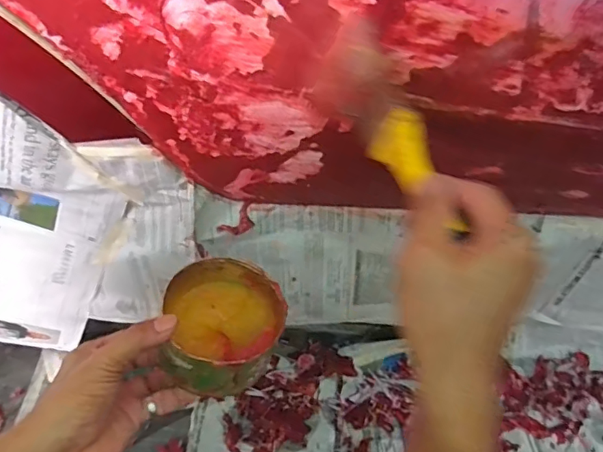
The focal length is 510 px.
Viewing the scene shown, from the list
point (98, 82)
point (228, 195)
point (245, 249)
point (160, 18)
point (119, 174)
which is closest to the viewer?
point (160, 18)

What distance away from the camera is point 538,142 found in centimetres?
44.0

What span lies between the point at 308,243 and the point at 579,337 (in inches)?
20.93

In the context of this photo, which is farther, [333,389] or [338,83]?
[333,389]

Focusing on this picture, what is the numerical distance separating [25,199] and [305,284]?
32.1cm

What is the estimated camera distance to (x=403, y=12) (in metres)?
0.349

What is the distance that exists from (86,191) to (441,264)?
354 mm

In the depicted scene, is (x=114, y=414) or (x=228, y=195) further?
(x=228, y=195)

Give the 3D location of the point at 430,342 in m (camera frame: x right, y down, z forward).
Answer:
(0.069, 0.062, 0.271)

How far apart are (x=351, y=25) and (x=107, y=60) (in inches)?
6.85

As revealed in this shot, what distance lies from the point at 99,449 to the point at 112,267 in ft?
0.893

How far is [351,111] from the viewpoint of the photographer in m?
0.407

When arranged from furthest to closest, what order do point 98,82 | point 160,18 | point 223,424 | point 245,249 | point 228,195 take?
point 223,424, point 245,249, point 228,195, point 98,82, point 160,18

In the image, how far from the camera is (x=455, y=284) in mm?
273

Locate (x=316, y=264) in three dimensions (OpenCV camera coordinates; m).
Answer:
(0.018, 0.046, 0.617)

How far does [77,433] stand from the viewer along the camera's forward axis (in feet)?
1.131

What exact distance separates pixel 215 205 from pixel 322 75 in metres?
0.210

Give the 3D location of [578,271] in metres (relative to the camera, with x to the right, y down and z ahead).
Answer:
(0.341, 0.056, 0.628)

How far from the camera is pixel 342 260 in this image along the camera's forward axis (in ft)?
2.010

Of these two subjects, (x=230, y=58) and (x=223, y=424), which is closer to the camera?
(x=230, y=58)

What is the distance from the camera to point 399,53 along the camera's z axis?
372 millimetres

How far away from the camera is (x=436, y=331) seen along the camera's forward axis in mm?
271

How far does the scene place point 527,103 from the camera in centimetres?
40.4
